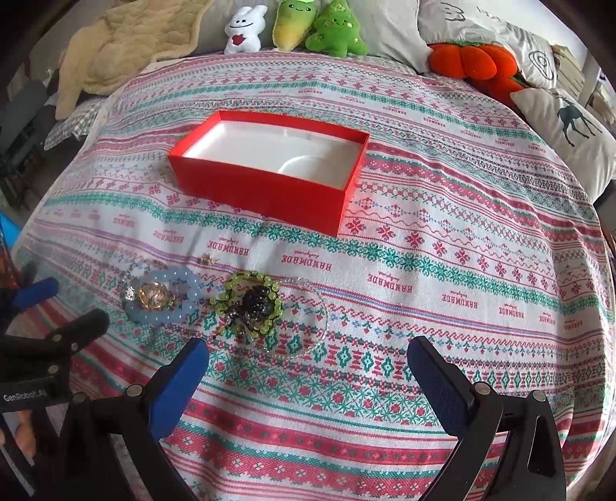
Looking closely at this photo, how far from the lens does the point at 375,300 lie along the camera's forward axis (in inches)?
7.15

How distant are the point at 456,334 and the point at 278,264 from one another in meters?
0.165

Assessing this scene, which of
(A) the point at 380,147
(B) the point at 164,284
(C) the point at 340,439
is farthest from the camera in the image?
(A) the point at 380,147

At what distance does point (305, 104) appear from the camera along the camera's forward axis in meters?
0.298

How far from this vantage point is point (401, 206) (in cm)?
22.2

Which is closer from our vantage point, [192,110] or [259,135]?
[259,135]

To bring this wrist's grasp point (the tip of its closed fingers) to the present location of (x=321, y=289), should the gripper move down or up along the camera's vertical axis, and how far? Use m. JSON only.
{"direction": "up", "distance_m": 0.022}

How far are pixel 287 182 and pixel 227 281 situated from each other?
9.1 centimetres

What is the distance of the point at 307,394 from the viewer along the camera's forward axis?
0.139 m

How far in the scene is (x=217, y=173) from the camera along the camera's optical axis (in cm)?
18.2

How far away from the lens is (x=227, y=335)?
16.8 centimetres

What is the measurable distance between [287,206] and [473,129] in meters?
0.378

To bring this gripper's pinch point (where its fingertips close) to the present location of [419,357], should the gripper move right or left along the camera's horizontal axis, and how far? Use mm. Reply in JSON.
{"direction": "right", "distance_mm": 47}

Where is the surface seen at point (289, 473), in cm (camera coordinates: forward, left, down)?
(11.7, 1.3, 13.6)

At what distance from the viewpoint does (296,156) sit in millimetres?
205

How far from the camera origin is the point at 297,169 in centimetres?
20.0

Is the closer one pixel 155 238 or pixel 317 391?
pixel 317 391

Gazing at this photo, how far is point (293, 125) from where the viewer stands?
213mm

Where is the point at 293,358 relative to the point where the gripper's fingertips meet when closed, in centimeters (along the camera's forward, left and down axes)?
(2.8, 1.2, 2.4)

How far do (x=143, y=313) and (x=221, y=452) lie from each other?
0.425ft

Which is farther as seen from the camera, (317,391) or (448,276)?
(448,276)

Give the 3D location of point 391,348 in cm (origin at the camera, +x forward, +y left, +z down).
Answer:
(16.7, -6.3, 5.9)

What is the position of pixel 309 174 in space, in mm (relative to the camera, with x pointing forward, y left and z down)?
(197, 0, -85)

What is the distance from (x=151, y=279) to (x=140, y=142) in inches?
9.76

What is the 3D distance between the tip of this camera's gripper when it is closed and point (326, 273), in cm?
6.9

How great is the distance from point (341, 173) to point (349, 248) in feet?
0.218

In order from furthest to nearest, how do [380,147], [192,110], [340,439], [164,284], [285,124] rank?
[192,110] > [380,147] > [285,124] > [164,284] > [340,439]
